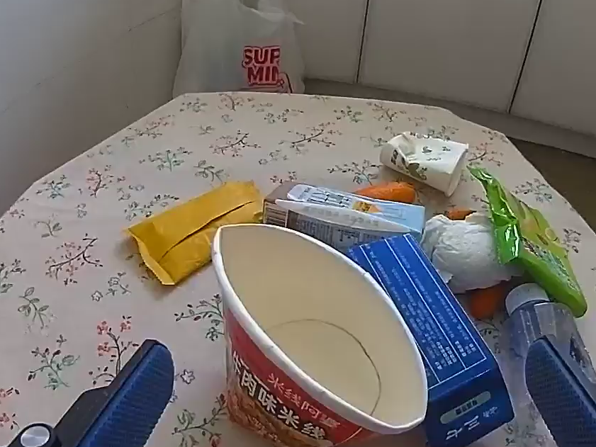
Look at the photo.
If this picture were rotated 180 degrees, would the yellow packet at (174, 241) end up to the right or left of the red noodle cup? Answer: Right.
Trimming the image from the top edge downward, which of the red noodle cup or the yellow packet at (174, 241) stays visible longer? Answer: The red noodle cup.
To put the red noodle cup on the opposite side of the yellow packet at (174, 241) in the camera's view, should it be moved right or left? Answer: Left.
